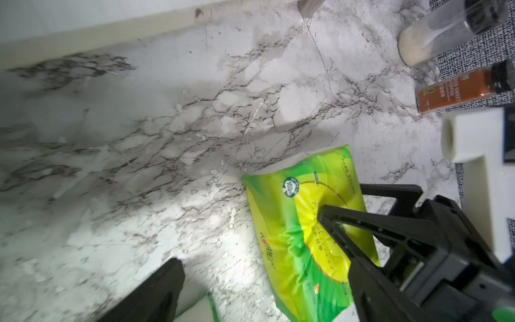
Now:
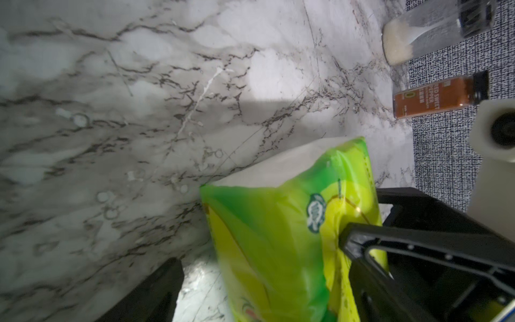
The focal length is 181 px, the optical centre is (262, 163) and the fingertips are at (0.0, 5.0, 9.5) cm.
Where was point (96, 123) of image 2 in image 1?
[209, 138]
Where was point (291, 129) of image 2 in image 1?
[310, 132]
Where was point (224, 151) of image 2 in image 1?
[266, 149]
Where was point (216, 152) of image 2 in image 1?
[261, 149]
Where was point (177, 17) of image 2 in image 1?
[239, 80]
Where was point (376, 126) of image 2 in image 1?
[395, 123]
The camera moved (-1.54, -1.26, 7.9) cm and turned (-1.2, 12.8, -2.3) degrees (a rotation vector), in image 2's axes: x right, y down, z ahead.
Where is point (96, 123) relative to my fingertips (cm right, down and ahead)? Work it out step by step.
Match in image 1: (209, 138)
Lens distortion: small
With the camera's turn undone = (209, 138) rotated by (1.2, -12.8, 2.3) degrees = (162, 128)
Disparity in x = 162 − 96 = 66 px
Pixels from centre = 162 − 262 = -100 px
Depth = (focal length × move right − pixels from centre × move ahead) / disparity = (181 × (-1.54) − (-100) × 7.9) / 66 = (-278.74 − (-790)) / 66 = 511.26 / 66 = 7.7 cm
Right of the camera = (x − centre x) × depth / focal length = (96 − 262) × 7.7 / 181 = -7.1 cm
Down from the camera = (y − centre y) × depth / focal length = (123 − 163) × 7.7 / 181 = -1.7 cm
From the fingertips = (right, down, depth) − fingertips = (-7.1, -1.7, 7.7) − (0.0, 5.0, 9.5) = (-7.1, -6.7, -1.8) cm
Between the fingers? no
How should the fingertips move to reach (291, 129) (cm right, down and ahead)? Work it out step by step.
Match in image 1: (310, 132)
Lens distortion: small
With the camera's turn undone = (310, 132) rotated by (1.2, -12.8, 2.3) degrees = (270, 130)
Disparity in x = 270 − 291 = -21 px
Pixels from centre = 270 − 262 = 8 px
Depth = (focal length × move right − pixels from centre × move ahead) / disparity = (181 × (-1.54) − 8 × 7.9) / (-21) = (-278.74 − 63.2) / (-21) = -341.94 / (-21) = 16.3 cm
Right of the camera ≈ 2.7 cm
Down from the camera ≈ -2.9 cm
From the fingertips = (right, down, depth) − fingertips = (2.7, -2.9, 16.3) − (0.0, 5.0, 9.5) = (2.7, -7.9, 6.8) cm
Between the fingers? no
